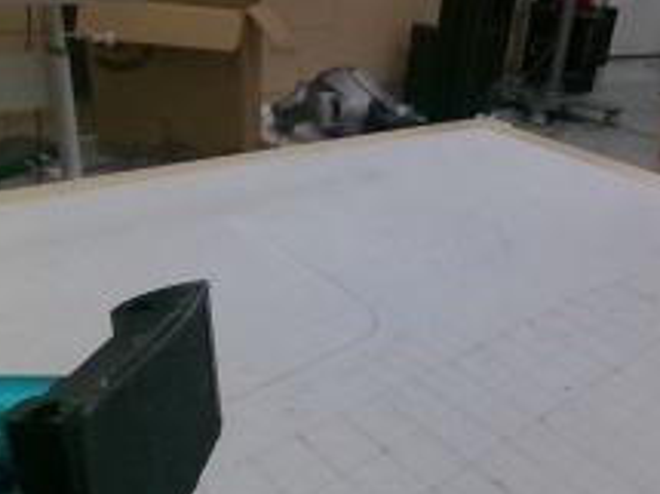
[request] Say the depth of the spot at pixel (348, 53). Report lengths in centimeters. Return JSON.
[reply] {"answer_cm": 305.7}
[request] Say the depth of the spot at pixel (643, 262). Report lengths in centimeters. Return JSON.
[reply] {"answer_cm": 38.7}
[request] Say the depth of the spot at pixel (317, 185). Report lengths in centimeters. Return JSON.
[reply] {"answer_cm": 46.8}
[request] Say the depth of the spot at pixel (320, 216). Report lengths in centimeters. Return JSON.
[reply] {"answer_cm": 41.8}
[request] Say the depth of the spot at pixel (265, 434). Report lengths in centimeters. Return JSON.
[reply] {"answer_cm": 23.3}
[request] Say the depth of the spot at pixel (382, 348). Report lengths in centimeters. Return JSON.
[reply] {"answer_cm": 28.7}
